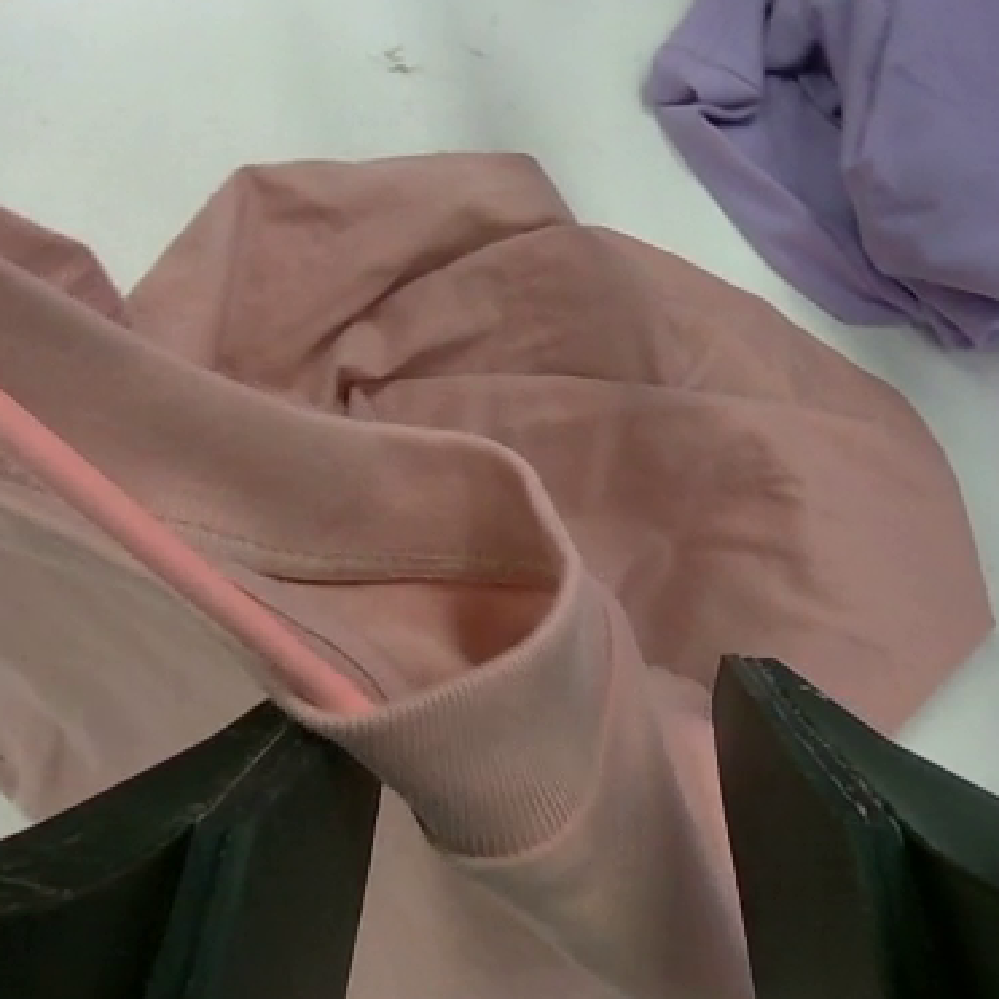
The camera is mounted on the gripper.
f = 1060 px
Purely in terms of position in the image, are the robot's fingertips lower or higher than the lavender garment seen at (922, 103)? Lower
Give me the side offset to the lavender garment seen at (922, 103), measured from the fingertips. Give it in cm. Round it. Right by 14 centimeters
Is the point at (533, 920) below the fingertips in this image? Yes
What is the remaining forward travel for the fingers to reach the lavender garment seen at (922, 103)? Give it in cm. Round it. About 31 centimeters
